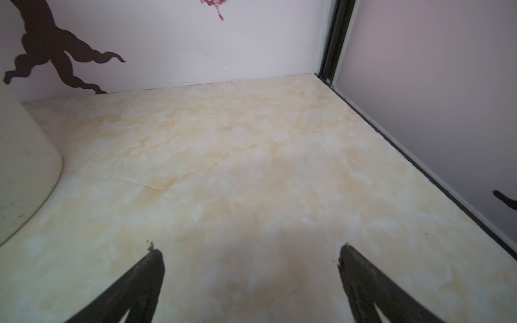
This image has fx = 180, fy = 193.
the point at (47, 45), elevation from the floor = 0.078 meters
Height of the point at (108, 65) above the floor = 0.036 meters
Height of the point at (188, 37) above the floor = 0.076 meters
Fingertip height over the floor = 0.073 meters
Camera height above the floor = 0.175 meters
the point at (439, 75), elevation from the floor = 0.070 meters
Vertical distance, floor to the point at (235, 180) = 0.000 meters
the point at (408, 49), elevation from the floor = 0.085 meters
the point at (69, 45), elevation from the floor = 0.076 meters
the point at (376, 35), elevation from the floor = 0.088 meters
